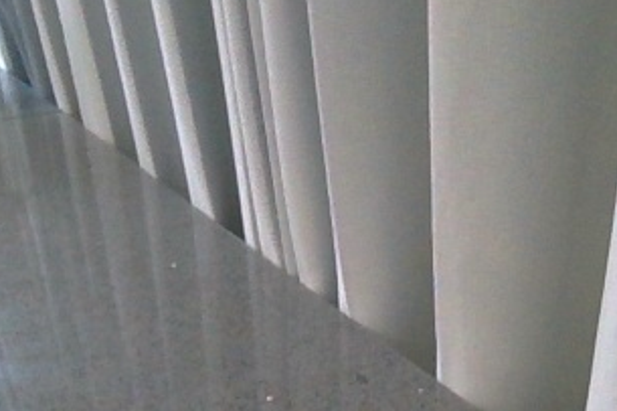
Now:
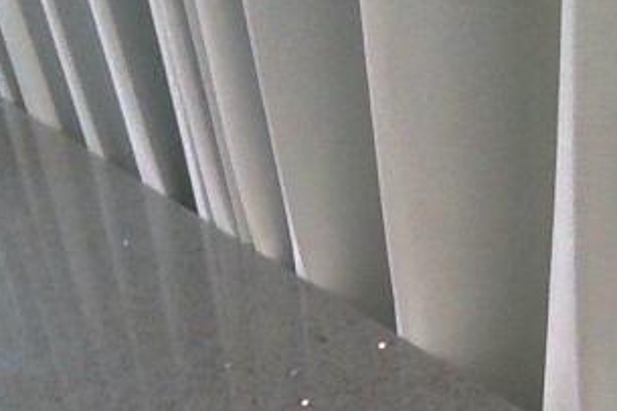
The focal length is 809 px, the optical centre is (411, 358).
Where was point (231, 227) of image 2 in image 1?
[278, 258]
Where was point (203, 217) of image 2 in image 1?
[250, 245]
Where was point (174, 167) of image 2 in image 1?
[226, 193]
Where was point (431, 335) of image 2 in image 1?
[471, 383]
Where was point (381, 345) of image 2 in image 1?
[420, 390]
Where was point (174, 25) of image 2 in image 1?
[240, 60]
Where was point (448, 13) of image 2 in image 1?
[514, 76]
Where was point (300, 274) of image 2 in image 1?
[343, 310]
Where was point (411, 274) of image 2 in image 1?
[456, 322]
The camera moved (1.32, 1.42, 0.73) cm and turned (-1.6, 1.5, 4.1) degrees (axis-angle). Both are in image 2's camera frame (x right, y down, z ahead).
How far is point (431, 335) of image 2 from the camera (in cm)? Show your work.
In image 1: (471, 383)
Lens distortion: small
With the camera's turn undone = (471, 383) rotated by (1.6, -1.5, -4.1) degrees = (451, 357)
Disparity in y = 357 - 335 = 22 px
Pixels from centre = 357 - 358 = -1 px
Depth = (focal length × move down - pixels from centre × move ahead) / disparity = (809 × 1.42 - (-1) × 0.73) / 22 = (1148.78 - (-0.73)) / 22 = 1149.51 / 22 = 52.3 cm
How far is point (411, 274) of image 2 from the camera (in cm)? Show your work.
In image 1: (456, 322)
Lens distortion: small
With the camera's turn undone = (456, 322) rotated by (1.6, -1.5, -4.1) degrees = (431, 297)
Disparity in y = 297 - 274 = 23 px
Pixels from centre = 297 - 358 = -61 px
Depth = (focal length × move down - pixels from centre × move ahead) / disparity = (809 × 1.42 - (-61) × 0.73) / 23 = (1148.78 - (-44.53)) / 23 = 1193.31 / 23 = 51.9 cm
